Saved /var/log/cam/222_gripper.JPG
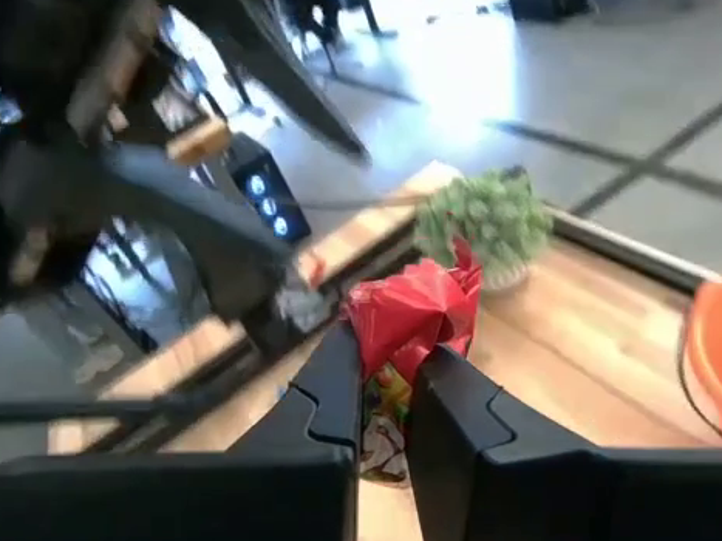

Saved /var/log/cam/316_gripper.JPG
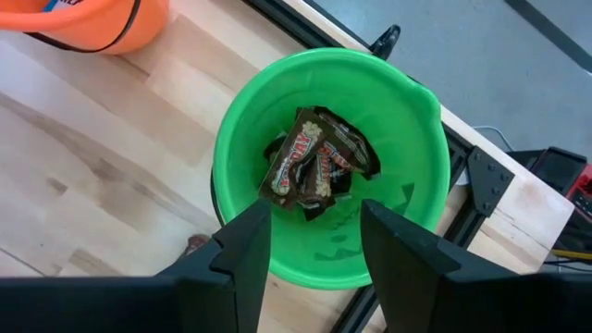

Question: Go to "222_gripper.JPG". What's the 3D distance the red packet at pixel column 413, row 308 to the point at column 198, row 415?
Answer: About 0.62 meters.

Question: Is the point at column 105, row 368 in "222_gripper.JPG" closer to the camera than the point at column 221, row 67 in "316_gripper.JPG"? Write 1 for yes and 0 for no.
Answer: 0

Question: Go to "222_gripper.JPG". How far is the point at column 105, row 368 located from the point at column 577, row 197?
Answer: About 2.11 meters.

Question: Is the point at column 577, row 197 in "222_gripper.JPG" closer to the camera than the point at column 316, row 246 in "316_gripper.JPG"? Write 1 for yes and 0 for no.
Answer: 0

